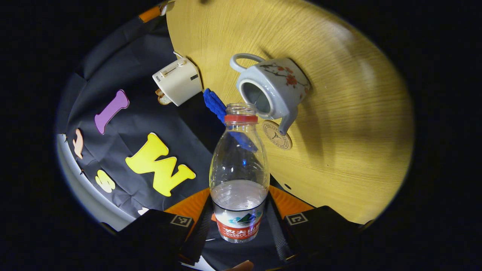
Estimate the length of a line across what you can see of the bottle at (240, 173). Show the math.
True span ~ 5.4 cm
Opposite edges: (209, 173), (269, 173)
Span in the image = 269 - 209 = 60 px
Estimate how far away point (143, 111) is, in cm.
45.0
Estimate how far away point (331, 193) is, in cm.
24.4
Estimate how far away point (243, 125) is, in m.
0.099
